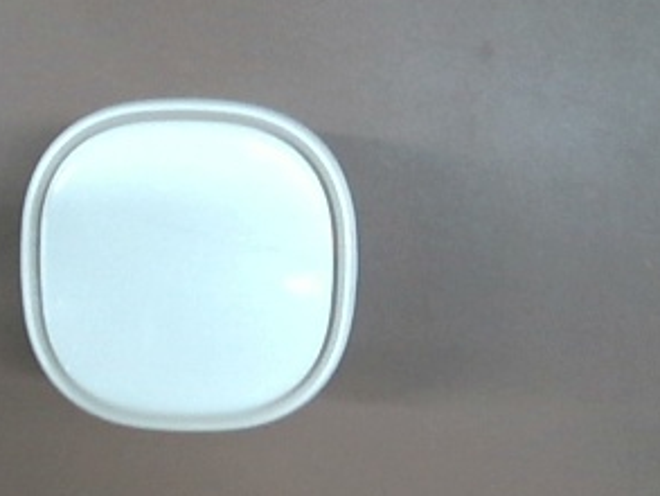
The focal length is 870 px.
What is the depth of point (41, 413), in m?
0.496
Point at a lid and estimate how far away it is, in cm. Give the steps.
Pixel: (190, 264)
Edge pixels: (21, 266), (357, 266)
Size in the image = 357 - 21 = 336 px
Real size ≈ 13.2 cm
Depth = focal length * real size / size in the image = 870 * 13.2 / 336 = 34.2 cm
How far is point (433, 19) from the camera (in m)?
0.450
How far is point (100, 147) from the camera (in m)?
0.333
